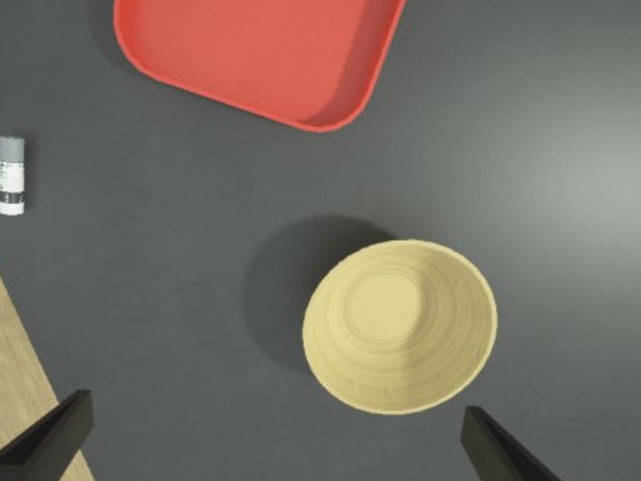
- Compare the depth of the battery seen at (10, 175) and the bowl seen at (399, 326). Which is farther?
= bowl
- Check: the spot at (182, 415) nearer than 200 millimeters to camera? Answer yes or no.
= no
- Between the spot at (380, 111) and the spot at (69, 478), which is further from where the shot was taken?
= spot at (69, 478)
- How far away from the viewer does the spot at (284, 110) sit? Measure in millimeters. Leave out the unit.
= 280
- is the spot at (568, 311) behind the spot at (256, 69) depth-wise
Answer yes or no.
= yes
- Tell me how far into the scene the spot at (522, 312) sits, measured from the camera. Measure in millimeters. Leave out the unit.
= 341
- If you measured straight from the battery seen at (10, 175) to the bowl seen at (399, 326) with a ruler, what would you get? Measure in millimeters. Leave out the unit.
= 288
